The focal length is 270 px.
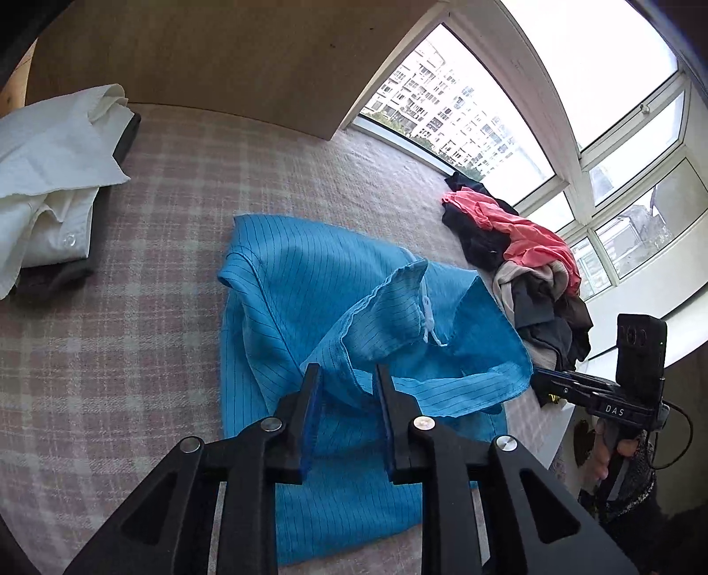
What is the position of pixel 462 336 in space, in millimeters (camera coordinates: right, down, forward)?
(109, 37, 247)

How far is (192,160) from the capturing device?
224 millimetres

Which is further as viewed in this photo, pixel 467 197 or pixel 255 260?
pixel 467 197

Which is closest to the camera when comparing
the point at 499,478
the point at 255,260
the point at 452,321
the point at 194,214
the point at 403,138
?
the point at 499,478

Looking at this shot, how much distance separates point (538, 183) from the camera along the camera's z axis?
2.739 feet

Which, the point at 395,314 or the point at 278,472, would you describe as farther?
the point at 395,314

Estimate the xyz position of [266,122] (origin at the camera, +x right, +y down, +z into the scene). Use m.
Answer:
(-0.125, -0.262, 0.328)

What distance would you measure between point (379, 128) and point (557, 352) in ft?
1.964

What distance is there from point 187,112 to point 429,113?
1.685ft

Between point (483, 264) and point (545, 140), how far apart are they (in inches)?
20.09

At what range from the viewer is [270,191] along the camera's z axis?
267mm

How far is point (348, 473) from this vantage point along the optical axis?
156 mm

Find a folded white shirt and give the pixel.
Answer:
(49, 177)

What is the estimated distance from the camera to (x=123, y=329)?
13.2 cm

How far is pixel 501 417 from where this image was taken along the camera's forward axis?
27.3 centimetres

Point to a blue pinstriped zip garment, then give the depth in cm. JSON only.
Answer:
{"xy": [310, 310], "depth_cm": 17.7}

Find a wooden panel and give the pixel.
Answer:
[199, 58]

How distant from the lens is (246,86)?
26.7 cm

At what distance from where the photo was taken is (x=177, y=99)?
0.234 m

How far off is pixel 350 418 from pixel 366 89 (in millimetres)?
518
